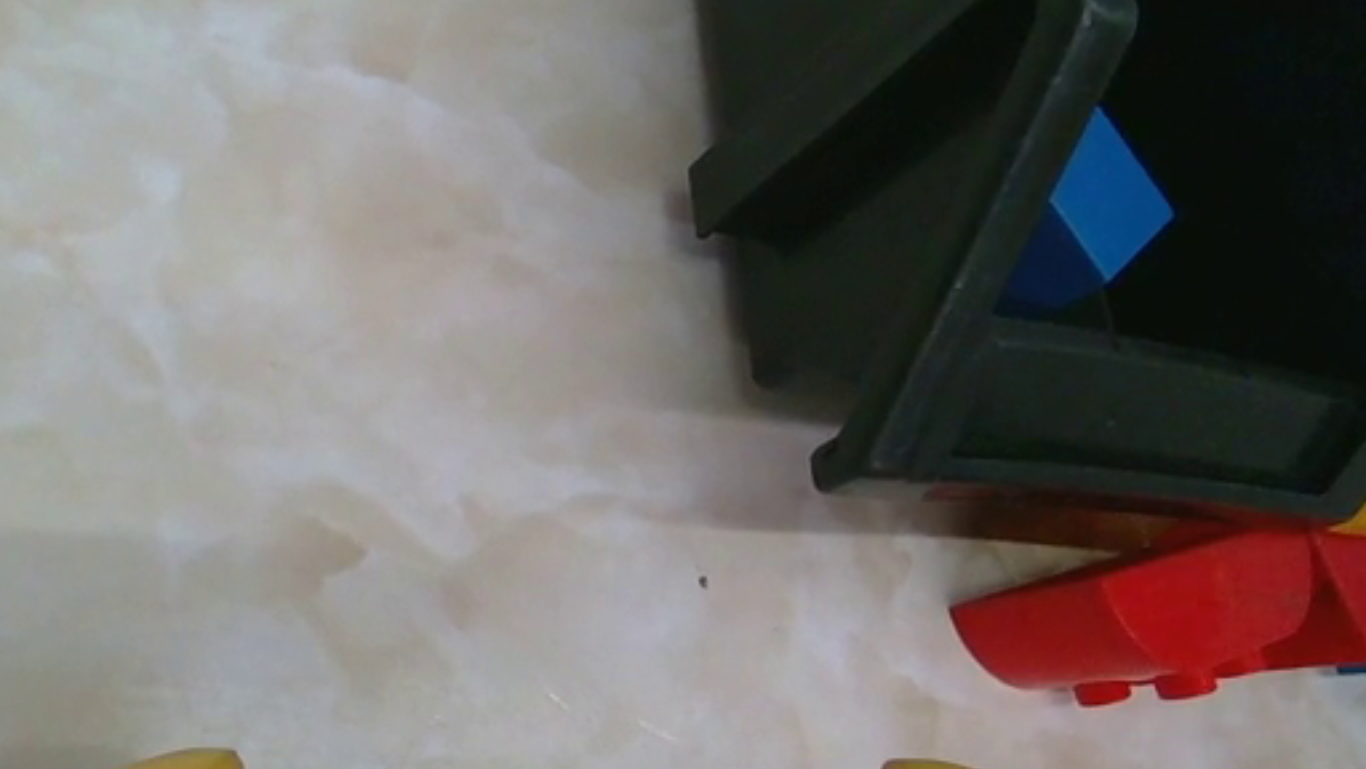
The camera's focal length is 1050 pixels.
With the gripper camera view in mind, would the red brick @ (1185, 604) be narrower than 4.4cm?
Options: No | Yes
Yes
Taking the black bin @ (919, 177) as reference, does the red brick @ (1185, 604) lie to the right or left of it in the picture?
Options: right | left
right
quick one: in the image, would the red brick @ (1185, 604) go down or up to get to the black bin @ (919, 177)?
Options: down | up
up
